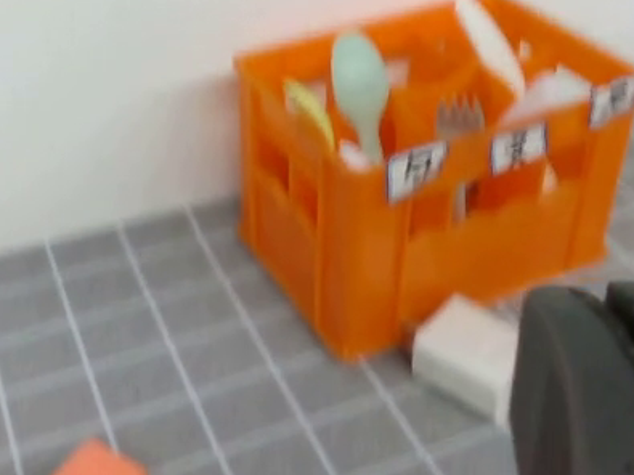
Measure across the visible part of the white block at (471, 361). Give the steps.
Actual span ≈ 5.1 cm
Edge pixels: (452, 396), (497, 318)
Apparent span = √((497 - 452)² + (396 - 318)²) = 90 px
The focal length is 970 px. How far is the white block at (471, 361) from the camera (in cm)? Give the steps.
Depth = focal length × actual span / apparent span = 970 × 5.1 / 90 = 55.0 cm
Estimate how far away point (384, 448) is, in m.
0.514
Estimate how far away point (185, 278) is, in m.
0.615
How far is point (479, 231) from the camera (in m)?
0.561
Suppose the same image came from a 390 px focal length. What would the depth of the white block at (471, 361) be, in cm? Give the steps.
Depth = focal length × actual span / apparent span = 390 × 5.1 / 90 = 22.1 cm
